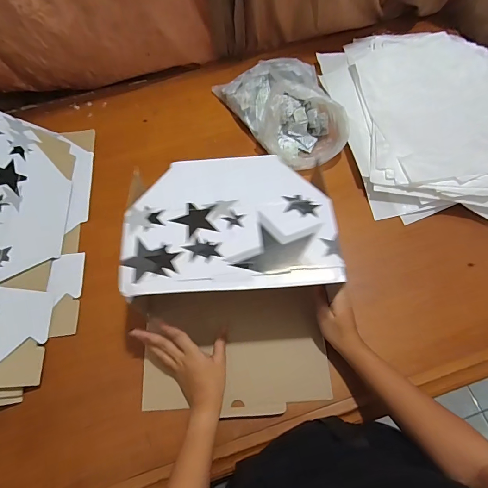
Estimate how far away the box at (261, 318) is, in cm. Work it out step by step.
Endpoints: (231, 157), (231, 417)
True span ≈ 36.9 cm
Apparent span = 417 - 157 = 260 px
Focal length ≈ 340 px
Depth = focal length * true span / apparent span = 340 * 36.9 / 260 = 48.3 cm
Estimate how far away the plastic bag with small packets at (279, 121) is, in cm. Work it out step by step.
Endpoints: (252, 67), (334, 157)
True span ≈ 23.8 cm
Apparent span = sqrt((334 - 252)^2 + (157 - 67)^2) = 122 px
Depth = focal length * true span / apparent span = 340 * 23.8 / 122 = 66.3 cm
